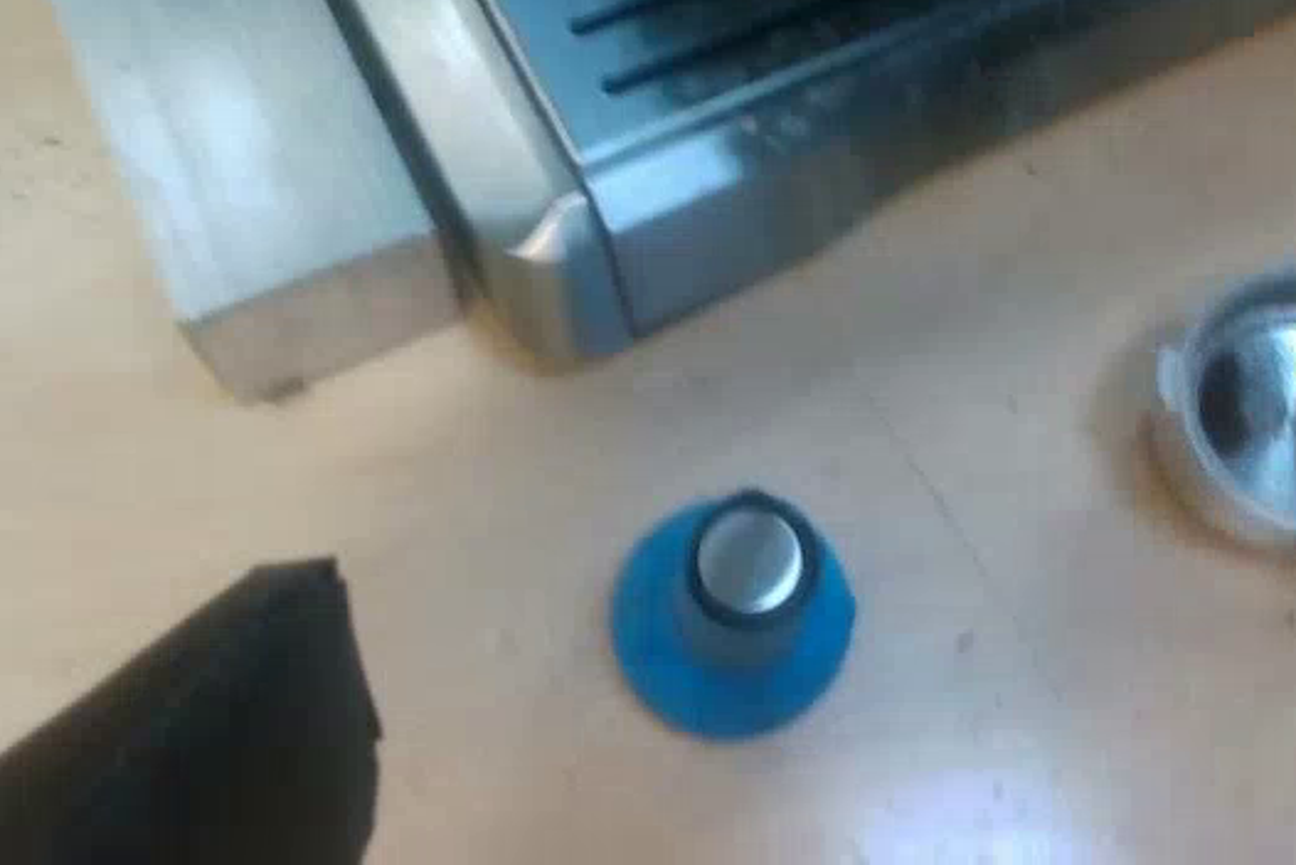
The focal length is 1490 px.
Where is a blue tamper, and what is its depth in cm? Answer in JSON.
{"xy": [735, 607], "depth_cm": 25.3}
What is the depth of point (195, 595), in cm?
31.2
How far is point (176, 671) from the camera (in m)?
0.096
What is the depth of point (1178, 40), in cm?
35.6
